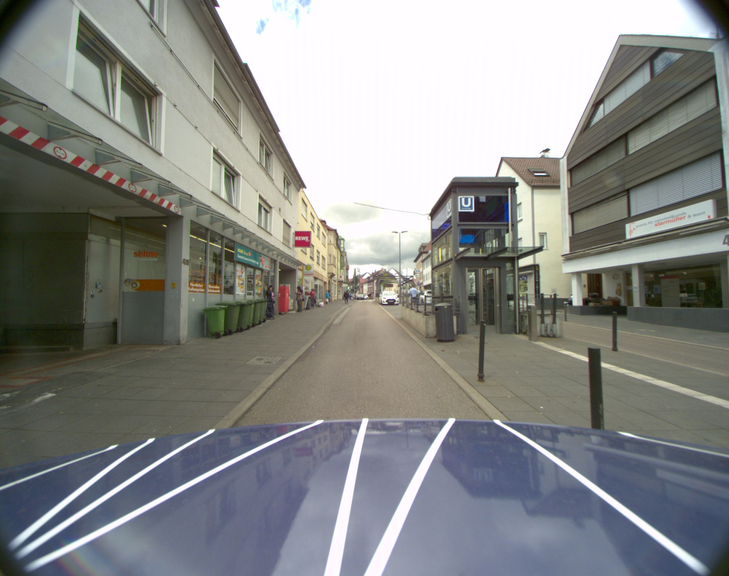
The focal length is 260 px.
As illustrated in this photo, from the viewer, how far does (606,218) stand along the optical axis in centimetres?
1355

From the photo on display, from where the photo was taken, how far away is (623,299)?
15036 mm

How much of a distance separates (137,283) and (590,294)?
1072 inches

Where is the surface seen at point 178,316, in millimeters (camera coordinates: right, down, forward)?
(-4869, 663, 6635)

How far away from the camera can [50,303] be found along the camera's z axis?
19.6ft

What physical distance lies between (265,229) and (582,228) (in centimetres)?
1798

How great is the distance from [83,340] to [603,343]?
14030 mm

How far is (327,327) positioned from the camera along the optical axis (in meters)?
10.7

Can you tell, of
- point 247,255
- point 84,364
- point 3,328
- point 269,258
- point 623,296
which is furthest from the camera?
point 623,296

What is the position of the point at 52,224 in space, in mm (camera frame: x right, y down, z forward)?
(-7423, -1578, 6055)

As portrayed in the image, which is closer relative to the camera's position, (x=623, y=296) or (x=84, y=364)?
(x=84, y=364)

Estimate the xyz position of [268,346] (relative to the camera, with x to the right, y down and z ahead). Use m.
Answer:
(-2.81, 1.61, 7.38)

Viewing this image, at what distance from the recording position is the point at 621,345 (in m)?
7.65

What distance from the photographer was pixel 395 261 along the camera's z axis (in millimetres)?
55486

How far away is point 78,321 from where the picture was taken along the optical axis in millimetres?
5957

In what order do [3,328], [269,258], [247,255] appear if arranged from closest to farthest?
[3,328], [247,255], [269,258]

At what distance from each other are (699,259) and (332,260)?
98.3ft

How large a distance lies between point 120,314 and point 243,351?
10.8 feet

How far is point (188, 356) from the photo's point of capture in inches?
246

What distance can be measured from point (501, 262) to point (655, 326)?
29.8 ft

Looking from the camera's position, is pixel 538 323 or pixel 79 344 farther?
pixel 538 323

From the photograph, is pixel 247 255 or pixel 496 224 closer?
pixel 496 224

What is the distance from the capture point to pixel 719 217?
907cm
